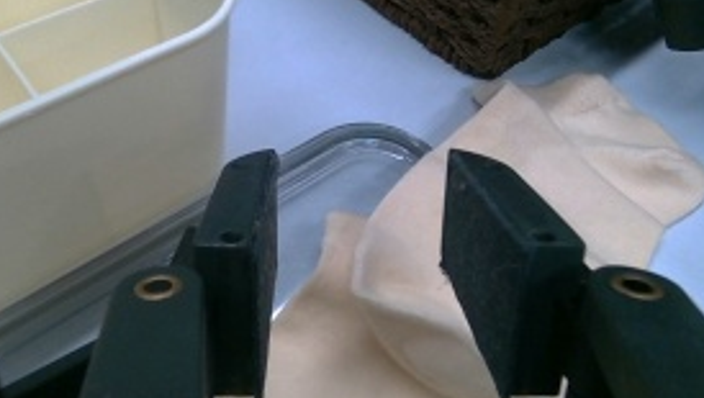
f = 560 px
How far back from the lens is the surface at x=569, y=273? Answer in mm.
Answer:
75 millimeters
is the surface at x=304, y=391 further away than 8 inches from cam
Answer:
Nope
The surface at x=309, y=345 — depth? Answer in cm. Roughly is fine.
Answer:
16 centimeters
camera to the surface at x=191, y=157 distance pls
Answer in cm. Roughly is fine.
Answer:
18 centimeters
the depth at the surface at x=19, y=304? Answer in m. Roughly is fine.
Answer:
0.16 meters
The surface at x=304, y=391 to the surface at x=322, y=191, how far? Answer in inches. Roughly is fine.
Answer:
3 inches
